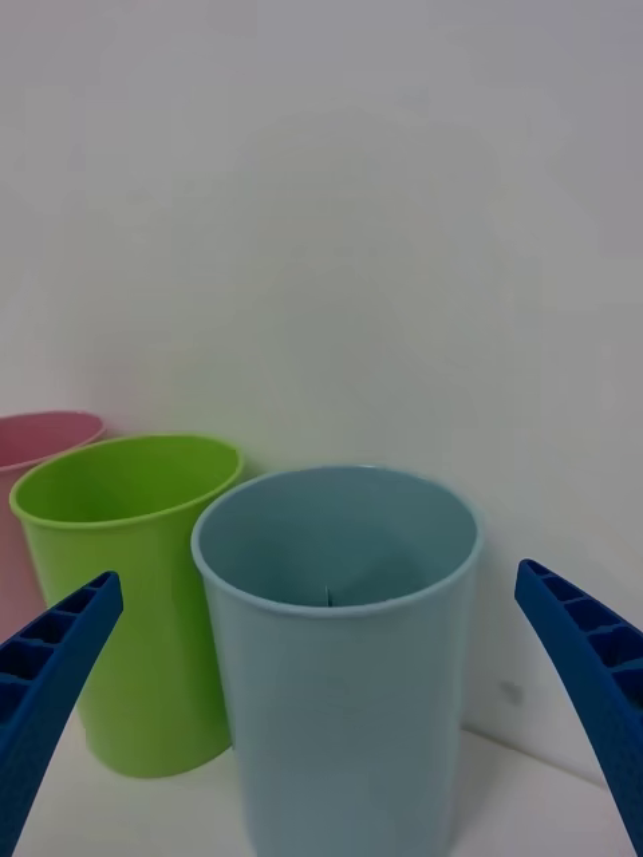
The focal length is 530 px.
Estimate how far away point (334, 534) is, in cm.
38.8
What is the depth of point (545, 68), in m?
0.274
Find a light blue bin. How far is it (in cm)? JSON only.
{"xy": [348, 670], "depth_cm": 24.5}
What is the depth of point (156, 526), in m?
0.324
